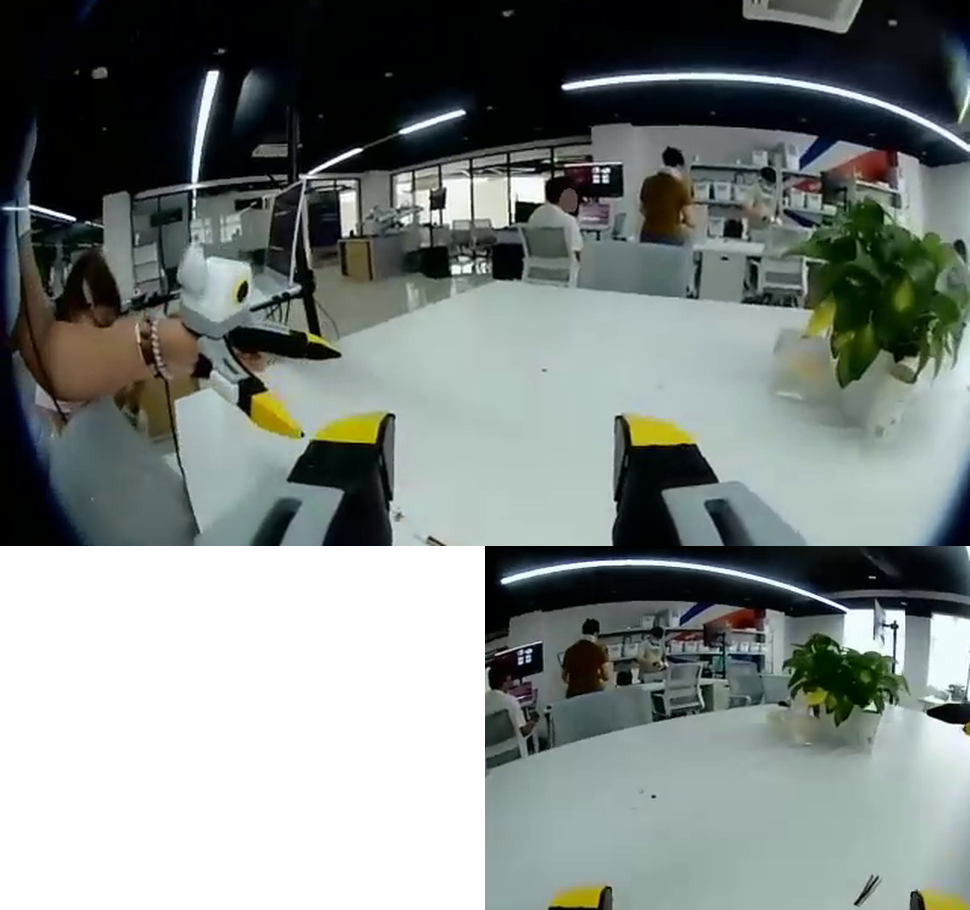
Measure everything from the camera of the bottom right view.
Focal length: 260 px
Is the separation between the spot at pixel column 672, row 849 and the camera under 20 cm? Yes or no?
no
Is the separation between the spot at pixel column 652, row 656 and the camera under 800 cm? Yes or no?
yes
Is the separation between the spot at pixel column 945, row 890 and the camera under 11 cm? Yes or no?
no
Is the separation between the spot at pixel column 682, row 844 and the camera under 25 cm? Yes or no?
no
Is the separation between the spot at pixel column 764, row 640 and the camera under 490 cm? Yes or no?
no
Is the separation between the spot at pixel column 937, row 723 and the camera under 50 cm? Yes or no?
no
